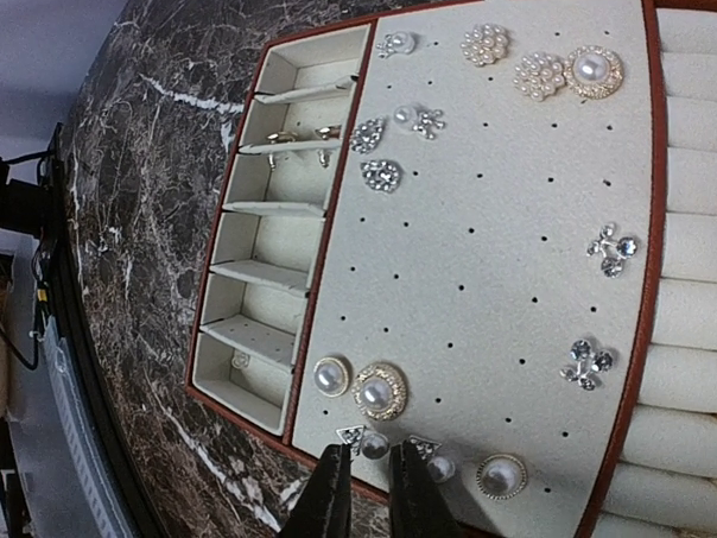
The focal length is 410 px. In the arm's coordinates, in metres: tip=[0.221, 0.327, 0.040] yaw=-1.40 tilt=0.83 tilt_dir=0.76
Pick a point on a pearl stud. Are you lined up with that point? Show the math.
Pearl stud: at (381, 386)
Going straight down, the gripper lands at: (370, 460)
Error right in the image: about 0.000 m
Error up in the image: about 0.018 m
Image right, in the arm's axes = (cos(yaw), sin(yaw)) = (cos(-1.40), sin(-1.40)) = (0.170, -0.985)
Image up, in the arm's axes = (-sin(yaw), cos(yaw)) = (0.985, 0.170)
Move = error right * image right + error up * image up = 0.000 * (0.170, -0.985) + 0.018 * (0.985, 0.170) = (0.018, 0.003) m
New position = tip + move = (0.221, 0.327) + (0.018, 0.003) = (0.239, 0.330) m
Distance to move = sqrt(0.018^2 + 0.003^2) = 0.018 m
Lined up (within 0.02 m)? 0.018 < 0.02, so yes
